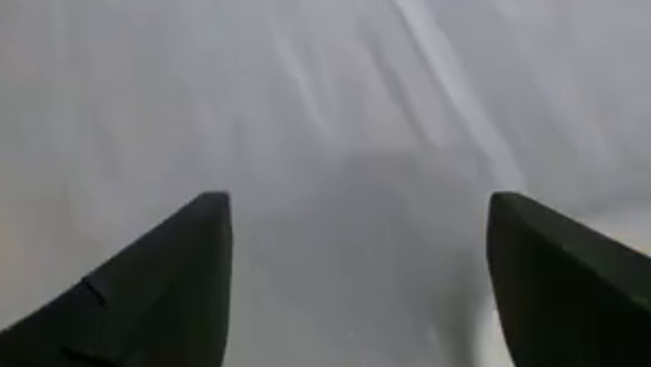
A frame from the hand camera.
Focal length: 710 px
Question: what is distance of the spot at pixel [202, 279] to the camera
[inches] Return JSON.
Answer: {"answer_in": 3.5}

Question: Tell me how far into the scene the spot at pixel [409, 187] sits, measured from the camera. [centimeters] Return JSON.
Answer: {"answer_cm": 24.2}

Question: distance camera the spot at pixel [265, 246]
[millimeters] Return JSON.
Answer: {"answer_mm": 245}

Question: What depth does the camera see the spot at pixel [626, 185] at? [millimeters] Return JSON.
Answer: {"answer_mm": 236}

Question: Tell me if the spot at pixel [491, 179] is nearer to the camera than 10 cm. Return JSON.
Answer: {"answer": false}

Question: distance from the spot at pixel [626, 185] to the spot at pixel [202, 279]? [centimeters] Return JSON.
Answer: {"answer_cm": 18.7}

